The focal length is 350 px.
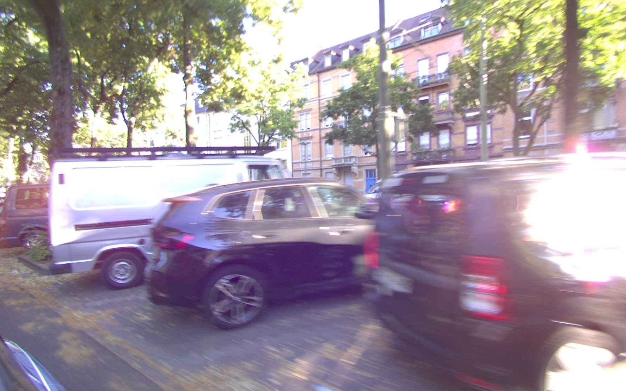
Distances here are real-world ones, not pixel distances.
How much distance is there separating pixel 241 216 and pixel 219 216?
251mm

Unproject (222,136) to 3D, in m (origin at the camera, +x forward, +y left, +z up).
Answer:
(53.29, 13.58, 8.65)

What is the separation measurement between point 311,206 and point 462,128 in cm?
3173

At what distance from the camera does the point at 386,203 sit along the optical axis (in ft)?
9.96

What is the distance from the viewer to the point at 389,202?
3010mm

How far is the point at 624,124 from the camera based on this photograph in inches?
989

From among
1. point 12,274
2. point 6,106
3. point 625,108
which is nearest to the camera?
point 12,274

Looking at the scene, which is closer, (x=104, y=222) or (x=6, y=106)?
(x=104, y=222)

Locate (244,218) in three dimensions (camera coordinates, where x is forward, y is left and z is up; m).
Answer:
(4.00, 0.77, -0.26)

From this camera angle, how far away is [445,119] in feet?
109

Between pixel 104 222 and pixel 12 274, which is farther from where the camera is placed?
pixel 12 274

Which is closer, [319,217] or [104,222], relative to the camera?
[319,217]

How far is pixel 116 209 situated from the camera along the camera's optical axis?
5.66 m

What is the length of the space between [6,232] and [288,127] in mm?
18307

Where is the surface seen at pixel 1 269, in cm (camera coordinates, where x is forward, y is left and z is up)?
(794, 697, -162)

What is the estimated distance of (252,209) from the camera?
4.02 meters

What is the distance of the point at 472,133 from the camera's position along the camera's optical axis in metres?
31.8

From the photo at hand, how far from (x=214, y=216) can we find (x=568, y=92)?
6.58m

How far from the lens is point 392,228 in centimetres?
310

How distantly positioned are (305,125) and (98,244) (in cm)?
3933

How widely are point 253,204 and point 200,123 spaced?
57.1 metres

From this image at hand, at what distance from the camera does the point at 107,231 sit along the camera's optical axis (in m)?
5.59

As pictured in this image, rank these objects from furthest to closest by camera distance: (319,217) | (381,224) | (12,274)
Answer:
(12,274)
(319,217)
(381,224)
